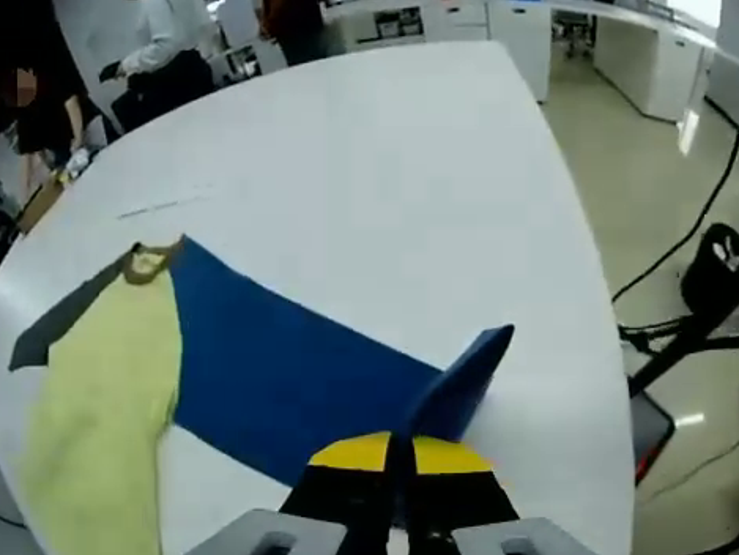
Query: Of the point at (358, 353) and the point at (522, 158), which has the smaller depth? Use a full sentence.
Result: Comparing how far the point at (358, 353) and the point at (522, 158) are from the camera, the nearer is the point at (358, 353).
Query: What is the direct line distance between the point at (522, 158) and the point at (549, 502)? Use a full sentence.
Result: Between the point at (522, 158) and the point at (549, 502), the distance is 32.9 centimetres.
Query: How far back from the lens is the point at (437, 148)? Use a full sentence.
Result: The camera is separated from the point at (437, 148) by 36.6 centimetres.
Query: Tell me the distance from the viewpoint to the point at (374, 286). Use a full sentence.
Result: The estimated depth of the point at (374, 286) from the camera is 26.9 centimetres.
Query: Need the closer of the point at (549, 502) and the point at (594, 189) to the camera. Use a full sentence.
Result: Weighing the point at (549, 502) against the point at (594, 189) for camera distance, the nearer is the point at (549, 502).
Query: I'd like the distance from the camera to the point at (591, 426). Use a full sentence.
Result: The camera is separated from the point at (591, 426) by 16.2 centimetres.
Query: Give me the direct distance from the point at (591, 426) to the point at (594, 189). Use a full sentence.
Result: The estimated distance from the point at (594, 189) to the point at (591, 426) is 160.5 centimetres.
